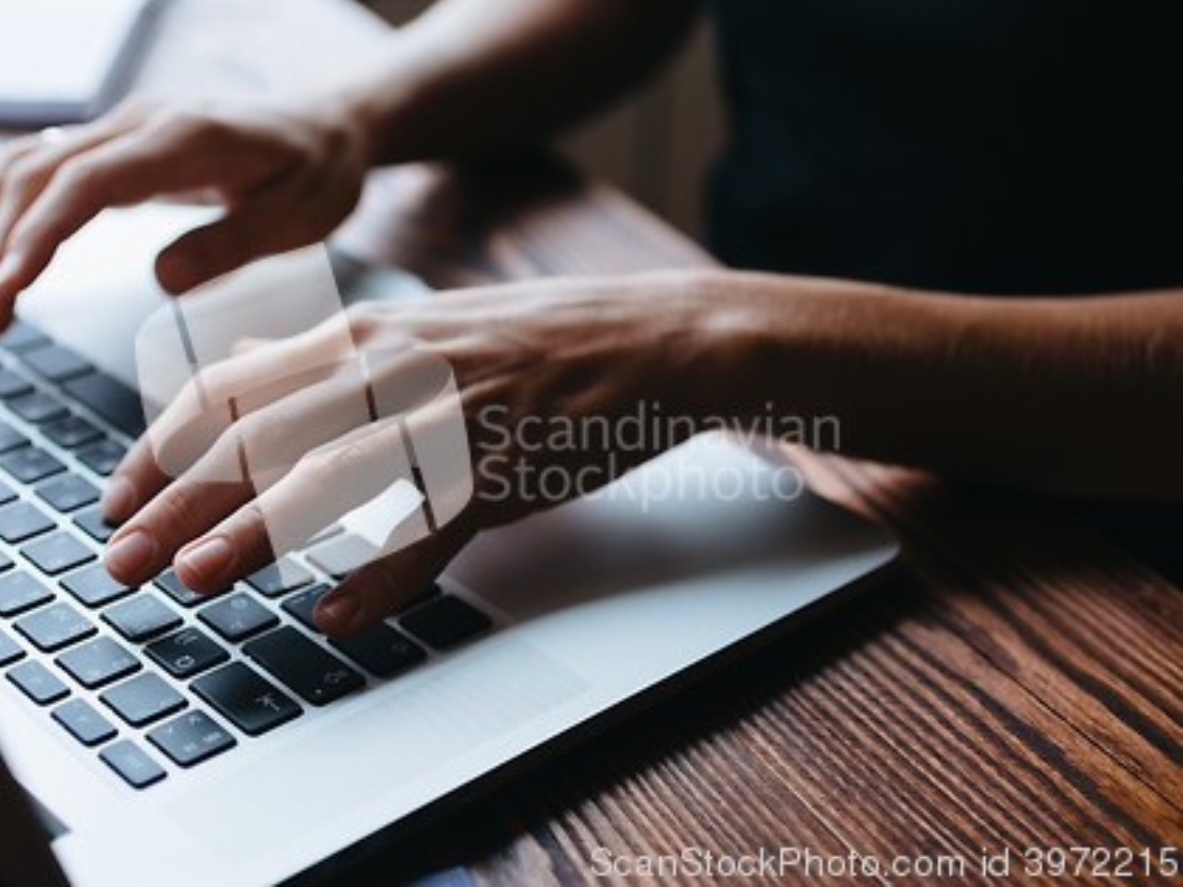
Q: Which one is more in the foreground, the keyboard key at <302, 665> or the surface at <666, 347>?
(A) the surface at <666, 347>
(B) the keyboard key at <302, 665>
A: B
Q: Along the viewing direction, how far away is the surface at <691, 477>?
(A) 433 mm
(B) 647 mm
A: A
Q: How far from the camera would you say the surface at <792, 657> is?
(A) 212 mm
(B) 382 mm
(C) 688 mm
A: B
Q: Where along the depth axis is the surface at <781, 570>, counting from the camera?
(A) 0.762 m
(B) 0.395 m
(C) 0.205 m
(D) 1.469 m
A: B
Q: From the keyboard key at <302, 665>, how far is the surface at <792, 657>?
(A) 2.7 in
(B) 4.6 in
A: B
